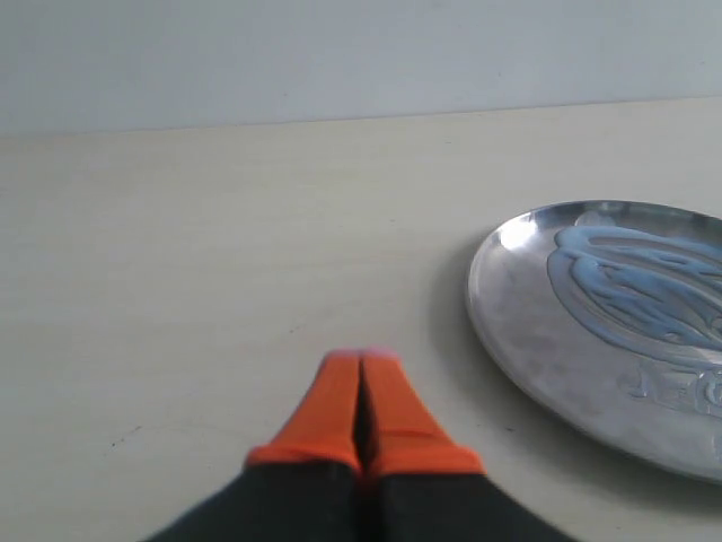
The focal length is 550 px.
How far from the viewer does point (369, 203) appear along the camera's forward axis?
491 mm

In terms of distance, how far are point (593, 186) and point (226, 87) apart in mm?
388

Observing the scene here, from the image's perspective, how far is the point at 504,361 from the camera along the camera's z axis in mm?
326

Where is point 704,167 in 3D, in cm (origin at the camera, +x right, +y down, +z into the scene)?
(32.5, -7.3, 52.9)

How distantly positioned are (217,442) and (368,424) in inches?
8.82

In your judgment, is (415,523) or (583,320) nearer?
(415,523)

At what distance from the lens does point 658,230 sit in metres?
0.435

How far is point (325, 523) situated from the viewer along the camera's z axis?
6.0 cm

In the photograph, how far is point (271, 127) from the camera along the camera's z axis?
626mm

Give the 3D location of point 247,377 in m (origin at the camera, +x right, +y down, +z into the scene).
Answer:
(-0.066, 0.079, 0.331)

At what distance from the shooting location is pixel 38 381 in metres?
0.333

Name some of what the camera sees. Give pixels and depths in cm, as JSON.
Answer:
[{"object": "plate", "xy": [540, 340], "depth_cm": 34.5}]

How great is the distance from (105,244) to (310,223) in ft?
0.537

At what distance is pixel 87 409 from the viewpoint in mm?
316

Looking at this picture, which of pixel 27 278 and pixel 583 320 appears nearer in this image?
pixel 583 320

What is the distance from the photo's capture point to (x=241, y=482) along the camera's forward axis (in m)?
0.069

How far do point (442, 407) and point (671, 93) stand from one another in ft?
1.802

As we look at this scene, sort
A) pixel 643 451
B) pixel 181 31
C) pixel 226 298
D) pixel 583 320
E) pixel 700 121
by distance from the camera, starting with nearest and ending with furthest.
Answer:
pixel 643 451 → pixel 583 320 → pixel 226 298 → pixel 181 31 → pixel 700 121
